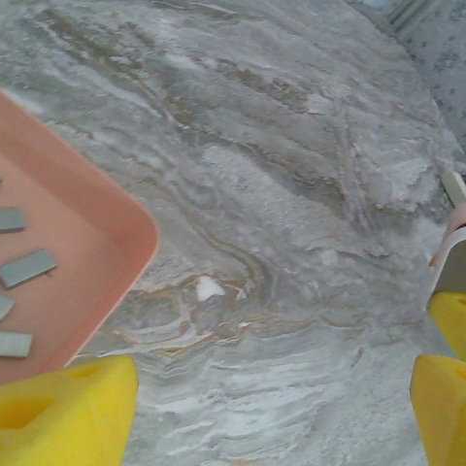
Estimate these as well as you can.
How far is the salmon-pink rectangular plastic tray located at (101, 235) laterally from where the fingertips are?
Left: 4 inches.
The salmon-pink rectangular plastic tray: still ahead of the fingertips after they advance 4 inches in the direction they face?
Yes.
